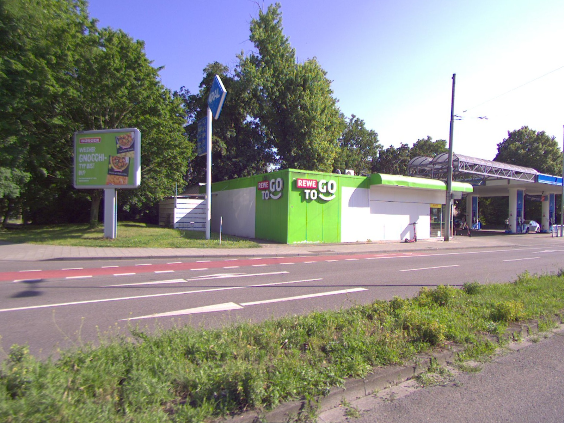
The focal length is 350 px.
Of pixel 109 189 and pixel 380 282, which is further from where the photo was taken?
pixel 109 189

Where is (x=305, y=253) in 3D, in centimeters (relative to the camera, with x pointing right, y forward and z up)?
(97, 1409, -166)

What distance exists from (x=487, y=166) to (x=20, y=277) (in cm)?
3463

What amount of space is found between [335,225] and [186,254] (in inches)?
366

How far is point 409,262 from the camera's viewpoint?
1172 cm

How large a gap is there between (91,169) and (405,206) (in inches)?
746

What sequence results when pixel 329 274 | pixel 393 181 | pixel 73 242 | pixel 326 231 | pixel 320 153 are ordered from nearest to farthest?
pixel 329 274 < pixel 73 242 < pixel 326 231 < pixel 393 181 < pixel 320 153

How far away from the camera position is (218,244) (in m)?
16.1

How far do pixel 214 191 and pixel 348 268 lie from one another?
17913mm

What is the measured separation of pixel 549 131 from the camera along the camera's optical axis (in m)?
59.0

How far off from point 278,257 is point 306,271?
3.52 metres

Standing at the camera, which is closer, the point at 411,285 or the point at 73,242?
the point at 411,285

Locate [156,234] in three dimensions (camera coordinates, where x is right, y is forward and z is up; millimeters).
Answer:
(-6280, 17260, -1095)

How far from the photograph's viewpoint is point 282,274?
8976mm

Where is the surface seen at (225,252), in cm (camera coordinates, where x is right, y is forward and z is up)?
(-227, 1387, -158)

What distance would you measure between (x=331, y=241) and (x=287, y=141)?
20621 mm

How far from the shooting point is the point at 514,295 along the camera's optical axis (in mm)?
5718

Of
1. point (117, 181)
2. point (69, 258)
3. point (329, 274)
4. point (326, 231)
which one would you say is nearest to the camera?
point (329, 274)

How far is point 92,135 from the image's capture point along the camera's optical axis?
17612mm

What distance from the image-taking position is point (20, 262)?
11044 millimetres

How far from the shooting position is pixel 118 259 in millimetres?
12102

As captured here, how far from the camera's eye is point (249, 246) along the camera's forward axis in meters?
15.6

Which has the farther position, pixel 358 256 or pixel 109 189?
pixel 109 189
